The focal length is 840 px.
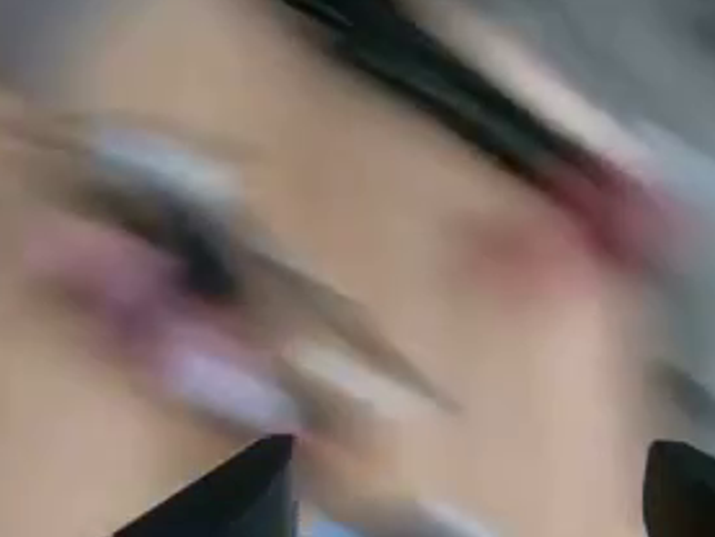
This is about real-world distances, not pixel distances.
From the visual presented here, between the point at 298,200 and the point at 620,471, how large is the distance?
0.328 meters

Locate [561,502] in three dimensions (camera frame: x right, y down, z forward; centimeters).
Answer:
(13.8, 15.8, 55.3)

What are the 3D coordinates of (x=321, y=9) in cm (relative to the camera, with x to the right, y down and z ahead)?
(-2.4, -17.6, 58.7)

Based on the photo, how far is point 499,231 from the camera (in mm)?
603

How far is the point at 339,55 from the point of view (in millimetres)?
601

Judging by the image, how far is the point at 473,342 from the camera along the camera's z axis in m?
0.565

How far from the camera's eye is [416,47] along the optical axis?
2.127 feet

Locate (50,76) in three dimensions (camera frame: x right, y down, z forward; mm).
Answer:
(-148, -92, 420)

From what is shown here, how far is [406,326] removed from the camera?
20.61 inches

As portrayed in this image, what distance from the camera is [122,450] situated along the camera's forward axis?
356 mm

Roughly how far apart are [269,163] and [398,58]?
0.177 m

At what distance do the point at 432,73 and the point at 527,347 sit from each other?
0.731ft

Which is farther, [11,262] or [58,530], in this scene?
[11,262]

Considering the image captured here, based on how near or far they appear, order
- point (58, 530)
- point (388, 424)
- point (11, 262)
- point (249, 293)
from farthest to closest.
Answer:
point (388, 424), point (249, 293), point (11, 262), point (58, 530)

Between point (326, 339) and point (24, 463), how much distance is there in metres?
0.186

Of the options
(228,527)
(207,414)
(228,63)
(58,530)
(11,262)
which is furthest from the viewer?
(228,63)

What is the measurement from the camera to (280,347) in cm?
44.3

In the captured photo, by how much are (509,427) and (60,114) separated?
0.331 meters

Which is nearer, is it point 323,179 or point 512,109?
point 323,179

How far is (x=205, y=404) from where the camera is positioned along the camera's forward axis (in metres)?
0.395

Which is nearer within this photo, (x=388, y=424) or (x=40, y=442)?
(x=40, y=442)

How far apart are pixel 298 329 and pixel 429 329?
4.40 inches

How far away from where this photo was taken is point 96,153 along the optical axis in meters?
0.418
